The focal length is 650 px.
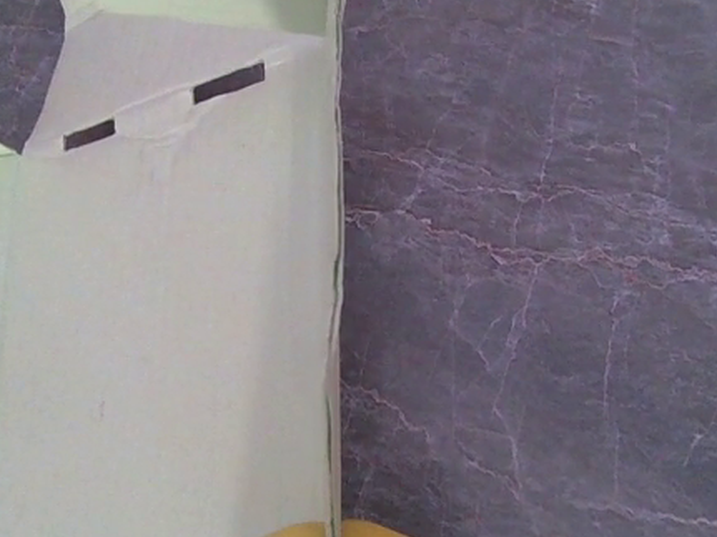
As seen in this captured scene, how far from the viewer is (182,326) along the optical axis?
0.425ft

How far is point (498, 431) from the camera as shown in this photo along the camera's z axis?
160mm

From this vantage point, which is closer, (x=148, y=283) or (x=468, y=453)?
(x=148, y=283)

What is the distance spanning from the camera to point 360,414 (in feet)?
0.54

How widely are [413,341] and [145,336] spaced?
6.9 cm

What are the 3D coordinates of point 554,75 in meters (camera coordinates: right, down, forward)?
(0.057, -0.056, 0.194)

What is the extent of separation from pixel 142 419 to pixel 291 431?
32 millimetres

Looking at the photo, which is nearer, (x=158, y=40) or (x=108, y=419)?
(x=108, y=419)

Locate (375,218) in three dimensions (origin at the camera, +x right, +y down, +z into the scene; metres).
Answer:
(0.004, -0.014, 0.182)

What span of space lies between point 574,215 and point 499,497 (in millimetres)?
78

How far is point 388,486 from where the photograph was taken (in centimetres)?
15.7

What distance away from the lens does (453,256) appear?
177 mm

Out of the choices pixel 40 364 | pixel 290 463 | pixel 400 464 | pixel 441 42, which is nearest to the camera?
pixel 290 463

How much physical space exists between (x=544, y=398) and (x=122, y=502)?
0.10 meters

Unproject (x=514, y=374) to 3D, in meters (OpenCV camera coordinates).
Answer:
(0.039, 0.027, 0.165)

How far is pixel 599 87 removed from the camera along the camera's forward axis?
192 millimetres

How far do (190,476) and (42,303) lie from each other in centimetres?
5.3

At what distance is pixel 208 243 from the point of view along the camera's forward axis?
5.23 inches

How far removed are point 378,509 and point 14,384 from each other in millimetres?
88

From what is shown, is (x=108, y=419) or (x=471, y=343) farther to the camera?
(x=471, y=343)

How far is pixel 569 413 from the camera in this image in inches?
6.32

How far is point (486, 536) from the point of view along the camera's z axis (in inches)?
5.97

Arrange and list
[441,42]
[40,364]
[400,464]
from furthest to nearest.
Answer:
[441,42] → [400,464] → [40,364]
